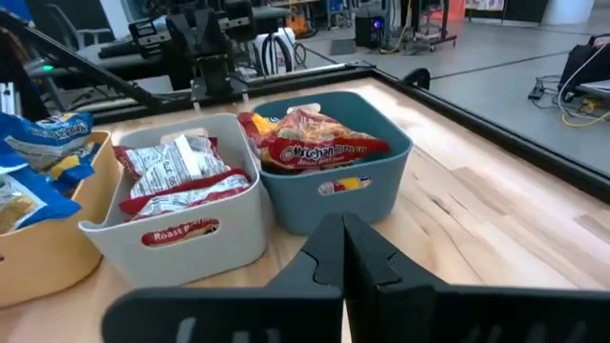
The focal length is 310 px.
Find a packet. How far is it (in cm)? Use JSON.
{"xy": [172, 203], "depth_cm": 26.6}
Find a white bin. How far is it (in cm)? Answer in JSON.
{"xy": [176, 263], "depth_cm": 27.1}
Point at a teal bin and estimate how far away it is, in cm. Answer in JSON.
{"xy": [301, 204], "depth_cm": 27.9}
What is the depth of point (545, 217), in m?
0.310
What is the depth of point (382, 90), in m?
0.703
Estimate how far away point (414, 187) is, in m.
0.373
